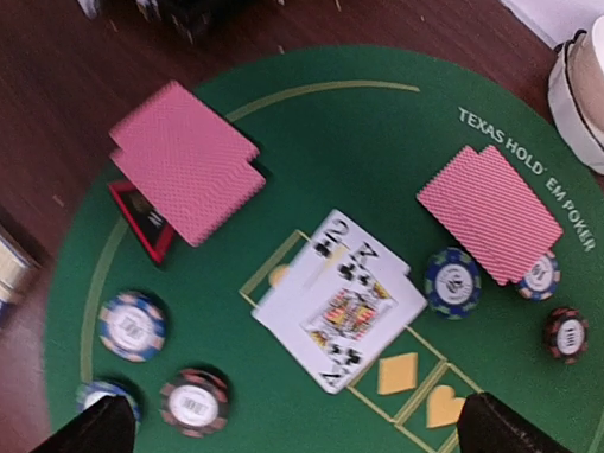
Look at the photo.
For this image, is the spot at [151, 0] less than 60 centimetres away from the camera?
[1] No
[2] Yes
Answer: 2
Compute the depth of the spot at [330, 241] in camera coordinates.
[1] 17.5 centimetres
[2] 26.1 centimetres
[3] 58.5 centimetres
[4] 39.1 centimetres
Answer: 2
How much further from the lens than the spot at [176, 235] is the spot at [586, 26]?
[1] 4.1 centimetres
[2] 2.1 centimetres
[3] 8.2 centimetres
[4] 1.0 centimetres
Answer: 1
What's the depth to the spot at [137, 27]?
[1] 16.5 centimetres
[2] 28.3 centimetres
Answer: 2
Say the depth of the spot at [545, 312].
[1] 50.3 centimetres
[2] 26.6 centimetres
Answer: 2
How far from the camera would you say the spot at [29, 63] is?
[1] 5.9 centimetres
[2] 12.6 centimetres
[3] 2.8 centimetres
[4] 26.9 centimetres
Answer: 4
